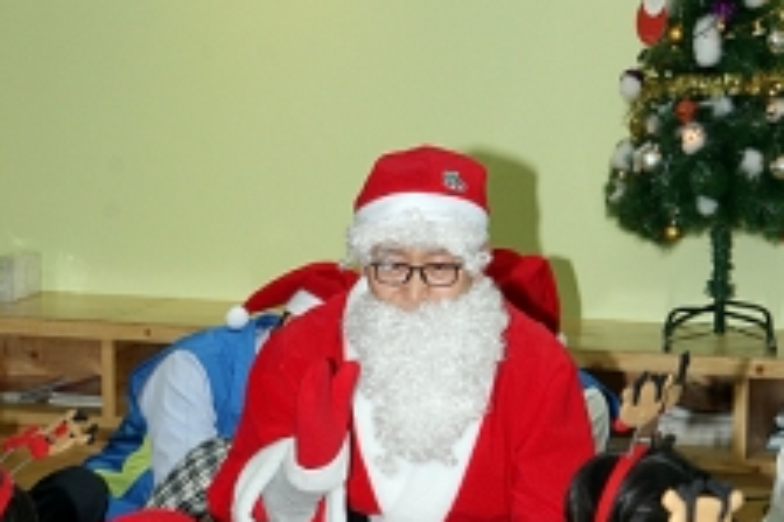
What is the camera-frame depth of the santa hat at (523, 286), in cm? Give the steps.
Opposite edges: (487, 269), (561, 321)
True size across the view ≈ 18.3 cm
Size in pixels = √((561 - 487)² + (321 - 269)²) = 90 px
Focal length ≈ 2030 px
Depth = focal length · true size / size in pixels = 2030 · 18.3 / 90 = 412.8 cm
